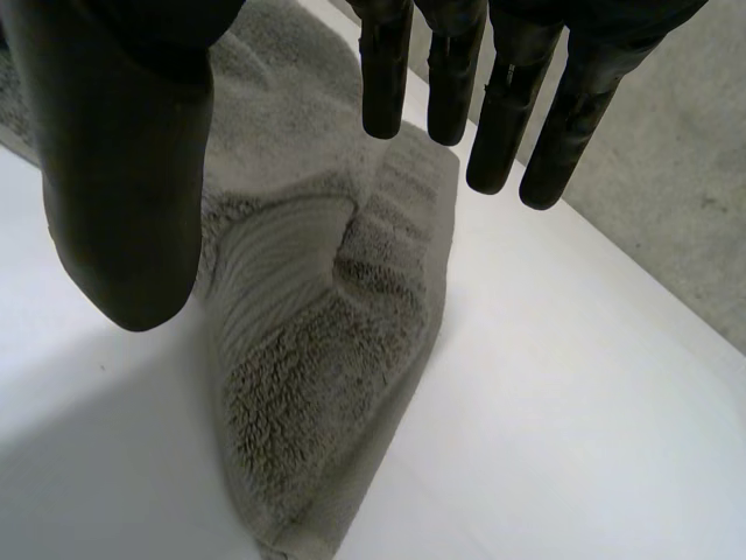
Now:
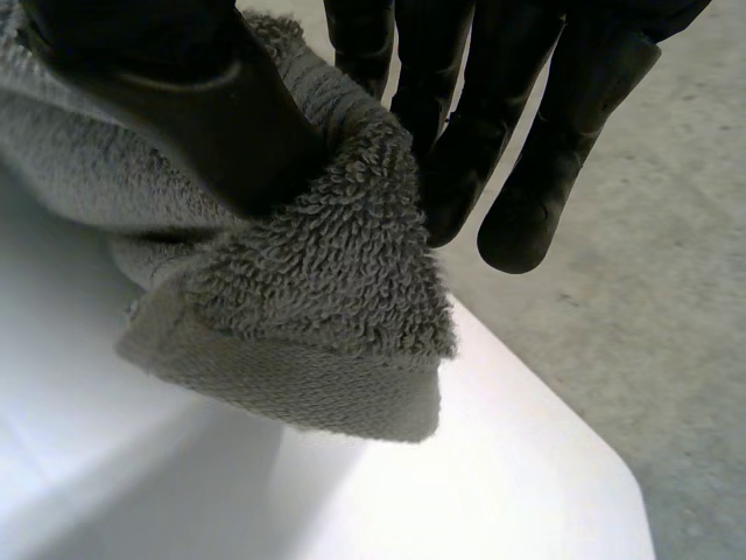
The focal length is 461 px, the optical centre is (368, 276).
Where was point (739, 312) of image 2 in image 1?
out of view
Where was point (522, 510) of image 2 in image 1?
[697, 414]
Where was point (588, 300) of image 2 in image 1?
[740, 203]
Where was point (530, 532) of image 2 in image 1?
[712, 436]
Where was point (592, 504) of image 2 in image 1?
out of view
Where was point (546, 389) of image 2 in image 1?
[682, 305]
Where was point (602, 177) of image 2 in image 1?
out of view
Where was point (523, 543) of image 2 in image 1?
[708, 445]
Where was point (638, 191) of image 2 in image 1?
out of view
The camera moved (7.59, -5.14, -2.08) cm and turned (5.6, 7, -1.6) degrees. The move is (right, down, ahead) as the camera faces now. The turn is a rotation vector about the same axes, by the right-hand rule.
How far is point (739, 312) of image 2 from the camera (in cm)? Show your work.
Same point in image 1: out of view, so can't triangulate
Depth by eye ≈ 53.5 cm
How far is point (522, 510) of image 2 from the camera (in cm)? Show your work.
Same point in image 1: (697, 414)
Lens distortion: small
With the camera's turn undone = (697, 414) rotated by (-5.6, -7, 1.6) degrees = (623, 460)
Disparity in x = 623 − 522 = 101 px
Pixels from centre = 623 − 368 = 255 px
Depth = (focal length × move right − pixels from centre × move ahead) / disparity = (461 × 7.59 − 255 × (-2.08)) / 101 = (3498.99 − (-530.4)) / 101 = 4029.39 / 101 = 39.9 cm
